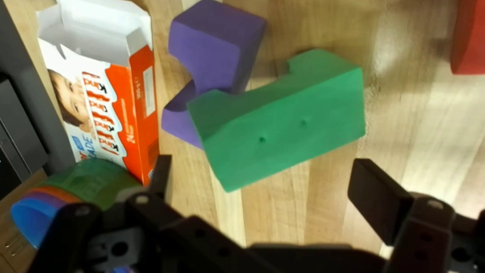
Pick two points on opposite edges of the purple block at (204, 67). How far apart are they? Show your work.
Physical size ~ 7.9 cm
Opposite edges: (182, 139), (225, 4)
Apparent size = sqrt((225 - 182)**2 + (139 - 4)**2) = 142 px
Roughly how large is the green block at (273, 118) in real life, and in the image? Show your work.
Physical size ~ 7.3 cm
Opposite edges: (203, 148), (362, 83)
Apparent size = sqrt((362 - 203)**2 + (148 - 83)**2) = 172 px
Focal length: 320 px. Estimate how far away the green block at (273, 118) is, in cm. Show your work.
Depth = focal length * physical size / apparent size = 320 * 7.3 / 172 = 13.6 cm
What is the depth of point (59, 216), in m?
0.10
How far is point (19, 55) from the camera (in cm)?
208.3
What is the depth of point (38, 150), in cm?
260.4
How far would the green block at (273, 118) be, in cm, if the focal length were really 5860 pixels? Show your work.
Depth = focal length * physical size / apparent size = 5860 * 7.3 / 172 = 248.7 cm
